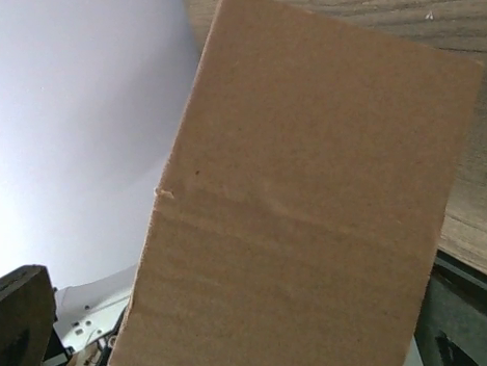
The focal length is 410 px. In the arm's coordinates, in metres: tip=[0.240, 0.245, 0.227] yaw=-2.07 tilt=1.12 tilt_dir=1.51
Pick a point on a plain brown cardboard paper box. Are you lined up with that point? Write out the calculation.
Plain brown cardboard paper box: pixel (302, 193)
Where the gripper would land if it went straight down: (232, 287)
Error right in the image ~ -0.005 m (as if seen from straight overhead; perspective puts the point's pixel right of the landing spot)
Error up in the image ~ 0.019 m
Image right, in the arm's axes = (cos(yaw), sin(yaw)) = (cos(-2.07), sin(-2.07)) = (-0.479, -0.878)
Image up, in the arm's axes = (-sin(yaw), cos(yaw)) = (0.878, -0.479)
Move = error right * image right + error up * image up = -0.005 * (-0.479, -0.878) + 0.019 * (0.878, -0.479) = (0.019, -0.005) m
New position = tip + move = (0.240, 0.245) + (0.019, -0.005) = (0.259, 0.240) m
Distance to move = sqrt(0.019**2 + (-0.005)**2) = 0.01965 m
Lined up (within 0.02 m)? 0.01965 < 0.02, so yes
